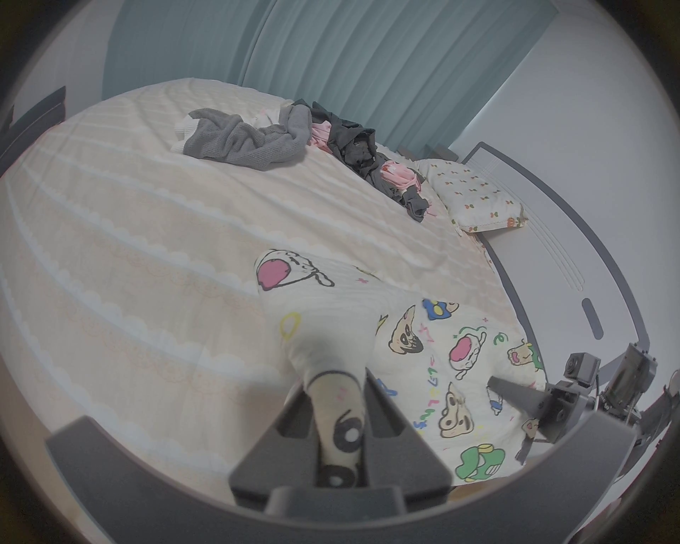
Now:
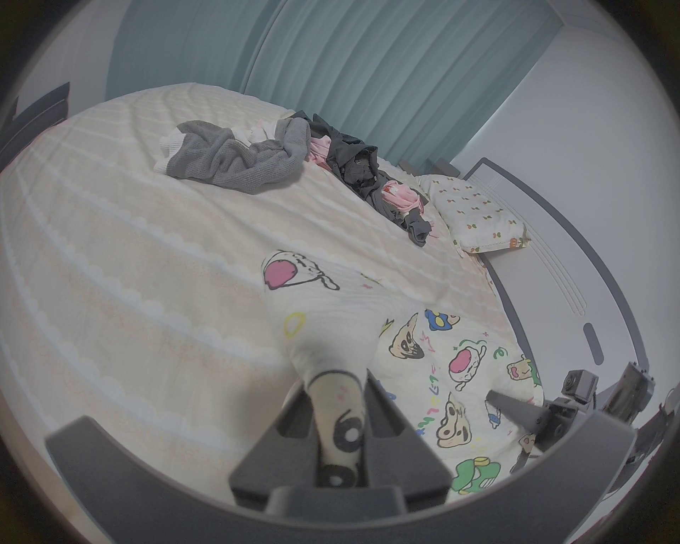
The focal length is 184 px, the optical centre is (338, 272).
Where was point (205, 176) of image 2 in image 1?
[219, 155]
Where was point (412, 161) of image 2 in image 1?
[411, 147]
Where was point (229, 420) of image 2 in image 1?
[248, 352]
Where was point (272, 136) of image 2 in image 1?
[276, 121]
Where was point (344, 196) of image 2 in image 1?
[345, 175]
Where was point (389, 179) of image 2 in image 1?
[387, 159]
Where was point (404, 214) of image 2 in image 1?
[402, 191]
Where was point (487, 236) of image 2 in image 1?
[485, 215]
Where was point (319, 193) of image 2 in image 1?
[322, 172]
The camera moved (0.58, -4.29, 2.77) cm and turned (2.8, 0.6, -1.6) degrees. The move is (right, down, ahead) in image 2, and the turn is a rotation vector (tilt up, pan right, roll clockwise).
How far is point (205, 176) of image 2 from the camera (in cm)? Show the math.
Match in image 1: (219, 155)
Lens distortion: too large to triangulate
Estimated depth ≈ 21.5 cm
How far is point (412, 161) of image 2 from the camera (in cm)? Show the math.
Match in image 1: (411, 147)
Lens distortion: too large to triangulate
Estimated depth ≈ 136.7 cm
